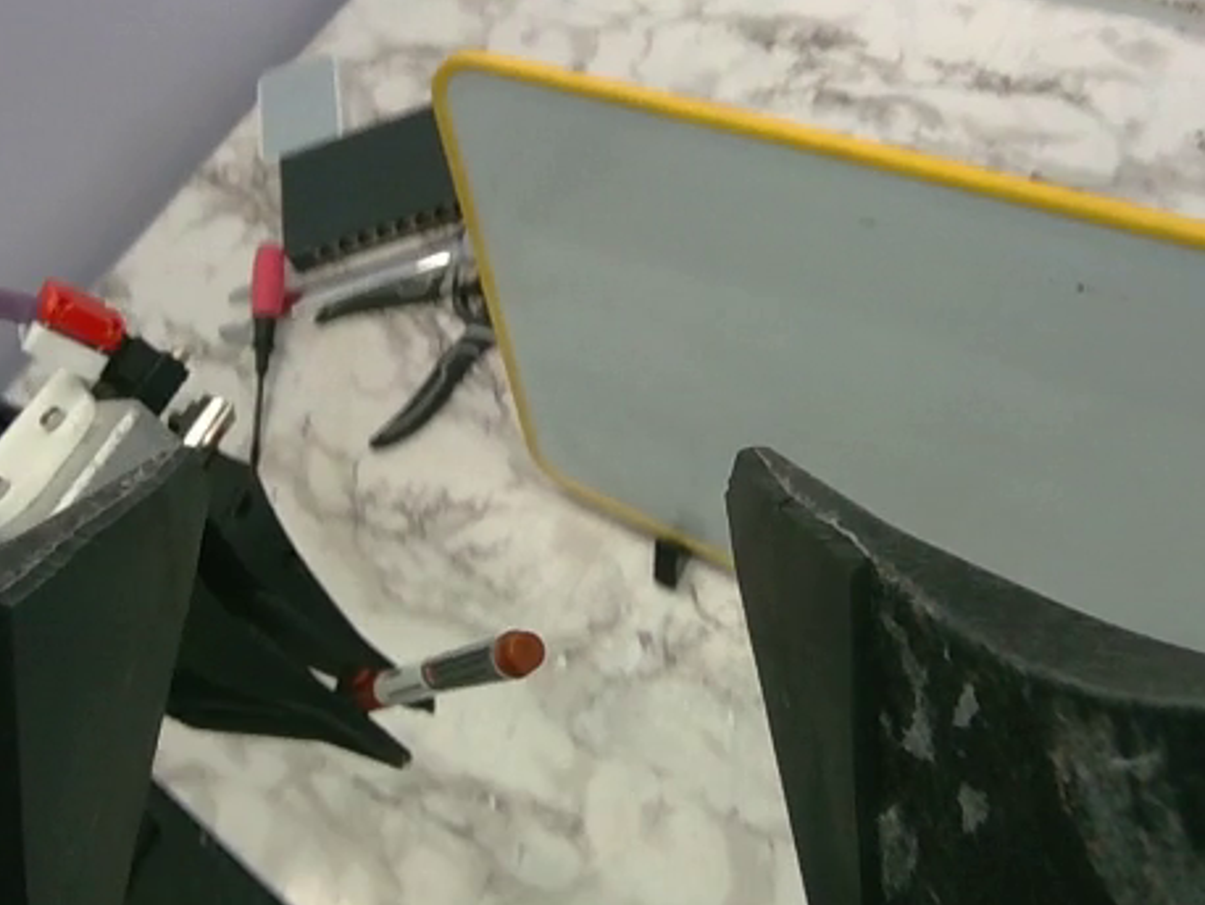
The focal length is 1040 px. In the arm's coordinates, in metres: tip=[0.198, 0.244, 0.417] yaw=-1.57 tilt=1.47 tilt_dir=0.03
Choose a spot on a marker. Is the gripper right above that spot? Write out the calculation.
Marker: pixel (498, 659)
Where the gripper would land: (748, 849)
Gap right in the picture ~ -0.026 m
Gap up in the picture ~ 0.004 m
Picture right, in the arm's axes = (cos(yaw), sin(yaw)) = (cos(-1.57), sin(-1.57)) = (0.001, -1.000)
Picture up, in the arm's axes = (-sin(yaw), cos(yaw)) = (1.000, 0.001)
Move = gap right * picture right + gap up * picture up = -0.026 * (0.001, -1.000) + 0.004 * (1.000, 0.001) = (0.004, 0.026) m
New position = tip + move = (0.198, 0.244) + (0.004, 0.026) = (0.202, 0.270) m
Distance to move = sqrt(0.004**2 + 0.026**2) = 0.026 m
Lined up (within 0.02 m)? 0.026 >= 0.02, so no
